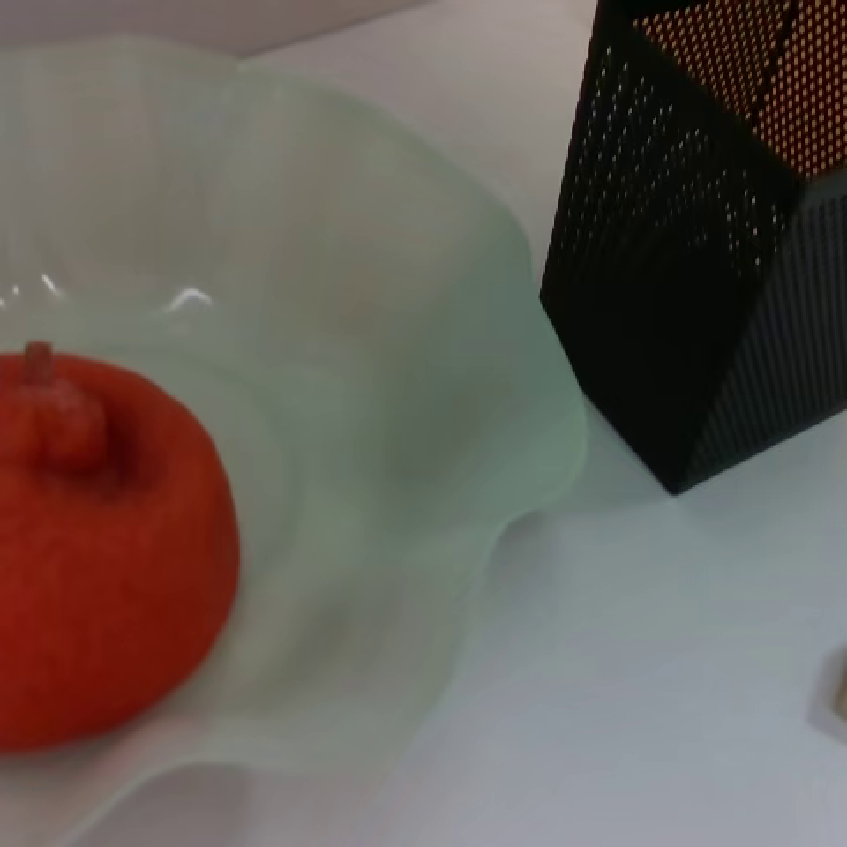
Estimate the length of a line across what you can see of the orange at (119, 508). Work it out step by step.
True size ≈ 7.5 cm
Endpoints: (119, 367), (119, 724)
Size in the image = 724 - 367 = 357 px
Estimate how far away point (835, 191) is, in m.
0.219
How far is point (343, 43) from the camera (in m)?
0.402
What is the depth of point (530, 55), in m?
0.415
